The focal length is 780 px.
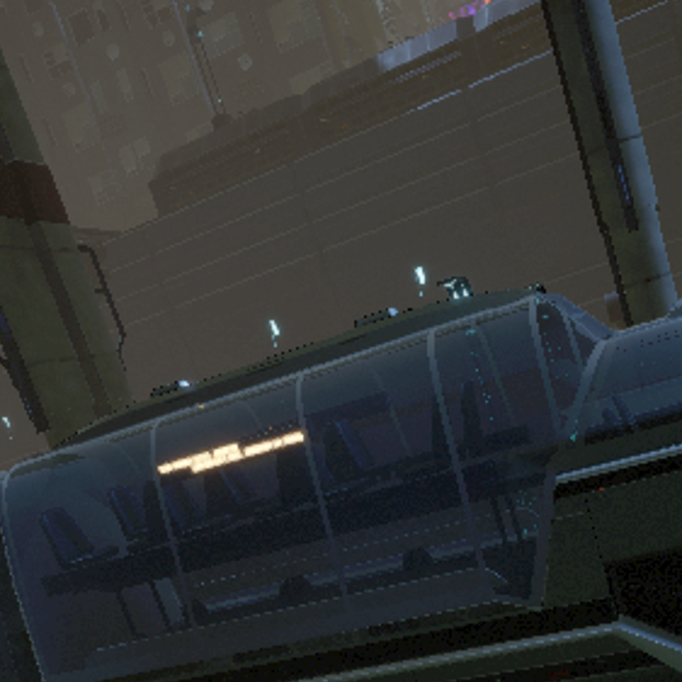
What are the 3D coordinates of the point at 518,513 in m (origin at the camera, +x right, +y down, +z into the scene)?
(2.20, 2.14, 9.25)

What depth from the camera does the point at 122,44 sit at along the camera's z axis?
40788mm

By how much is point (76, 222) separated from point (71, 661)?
116ft

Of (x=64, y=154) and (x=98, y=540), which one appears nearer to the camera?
(x=98, y=540)

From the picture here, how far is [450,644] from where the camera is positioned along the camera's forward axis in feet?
23.2

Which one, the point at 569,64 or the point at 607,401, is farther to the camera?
the point at 607,401

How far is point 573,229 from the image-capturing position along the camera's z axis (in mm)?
23692

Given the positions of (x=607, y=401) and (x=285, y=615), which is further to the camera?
(x=607, y=401)

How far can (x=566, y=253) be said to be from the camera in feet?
78.1

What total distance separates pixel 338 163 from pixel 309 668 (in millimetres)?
20539

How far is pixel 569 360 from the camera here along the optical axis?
2369 cm

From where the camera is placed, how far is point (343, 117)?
26.6 metres

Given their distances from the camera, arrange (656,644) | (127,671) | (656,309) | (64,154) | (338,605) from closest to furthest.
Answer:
(656,644)
(338,605)
(127,671)
(656,309)
(64,154)

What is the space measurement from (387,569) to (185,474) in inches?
134

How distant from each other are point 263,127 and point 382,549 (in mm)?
20311

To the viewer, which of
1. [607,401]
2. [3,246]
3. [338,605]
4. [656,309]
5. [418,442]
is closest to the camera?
[338,605]

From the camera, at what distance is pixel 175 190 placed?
95.8 feet

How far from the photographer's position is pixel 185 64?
41.4 m

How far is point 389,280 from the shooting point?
2610 centimetres

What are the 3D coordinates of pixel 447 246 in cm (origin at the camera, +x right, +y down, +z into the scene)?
(348, -276, 2528)

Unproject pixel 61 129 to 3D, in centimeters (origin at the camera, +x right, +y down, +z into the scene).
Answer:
(-1334, -971, 4429)

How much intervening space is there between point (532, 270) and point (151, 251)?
44.0 feet

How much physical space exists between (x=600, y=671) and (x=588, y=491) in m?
1.74
